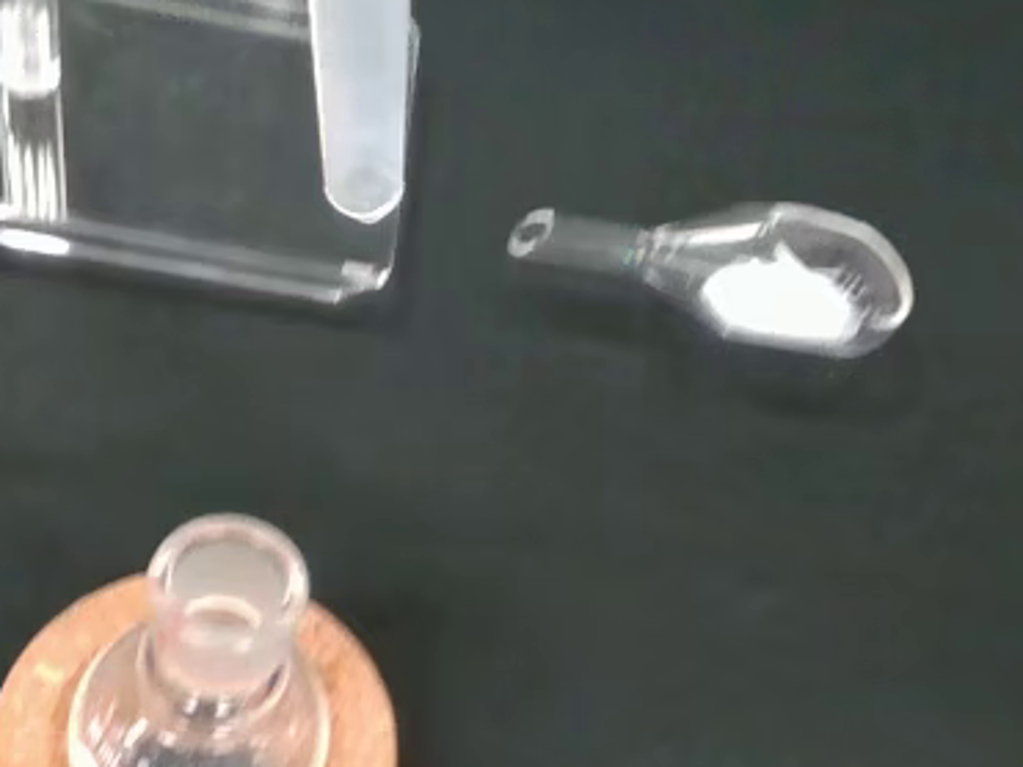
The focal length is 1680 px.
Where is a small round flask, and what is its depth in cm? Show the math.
Pixel: (199, 724)
Endpoints: (120, 639), (325, 760)
Span in pixels = sqrt((325 - 120)^2 + (760 - 639)^2) = 238 px
Real span ≈ 4.5 cm
Depth = focal length * real span / span in pixels = 1680 * 4.5 / 238 = 31.8 cm
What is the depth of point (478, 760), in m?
0.369
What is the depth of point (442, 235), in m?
0.443
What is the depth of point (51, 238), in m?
0.418
